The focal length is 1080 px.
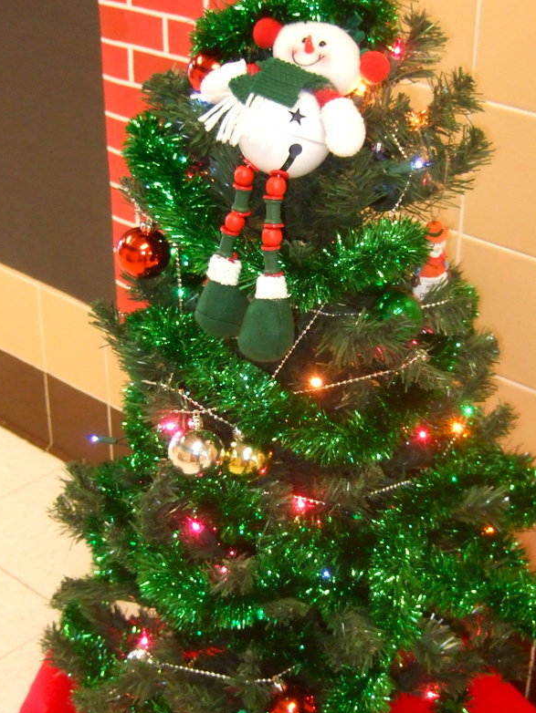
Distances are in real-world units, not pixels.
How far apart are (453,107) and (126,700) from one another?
870 millimetres

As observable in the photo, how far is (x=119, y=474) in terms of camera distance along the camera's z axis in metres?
1.46

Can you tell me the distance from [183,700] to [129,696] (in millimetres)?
117

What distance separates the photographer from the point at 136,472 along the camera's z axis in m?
1.45

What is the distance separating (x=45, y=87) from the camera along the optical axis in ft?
7.21

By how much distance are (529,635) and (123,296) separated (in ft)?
3.68

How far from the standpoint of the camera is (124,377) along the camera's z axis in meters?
2.25

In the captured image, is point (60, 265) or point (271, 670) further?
point (60, 265)

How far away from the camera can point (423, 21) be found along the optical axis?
123cm

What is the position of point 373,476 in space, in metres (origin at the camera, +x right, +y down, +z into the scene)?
(0.12, 0.14, 1.27)

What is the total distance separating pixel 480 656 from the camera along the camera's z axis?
1.52m

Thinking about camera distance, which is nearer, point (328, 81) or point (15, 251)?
point (328, 81)

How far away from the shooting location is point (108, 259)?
223cm

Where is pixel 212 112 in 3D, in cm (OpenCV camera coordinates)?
(-6, -26, 117)

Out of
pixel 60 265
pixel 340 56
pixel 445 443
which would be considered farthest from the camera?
pixel 60 265

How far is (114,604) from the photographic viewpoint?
5.15ft

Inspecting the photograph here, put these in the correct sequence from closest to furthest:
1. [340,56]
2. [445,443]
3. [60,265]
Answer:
[340,56]
[445,443]
[60,265]

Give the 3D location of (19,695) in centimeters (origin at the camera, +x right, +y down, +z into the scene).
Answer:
(-43, 58, 188)

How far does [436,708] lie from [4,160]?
1476 millimetres

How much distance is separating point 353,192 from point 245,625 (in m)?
0.55

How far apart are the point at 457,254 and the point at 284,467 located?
1.79ft

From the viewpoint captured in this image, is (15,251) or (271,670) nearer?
(271,670)

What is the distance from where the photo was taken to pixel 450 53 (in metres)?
1.55
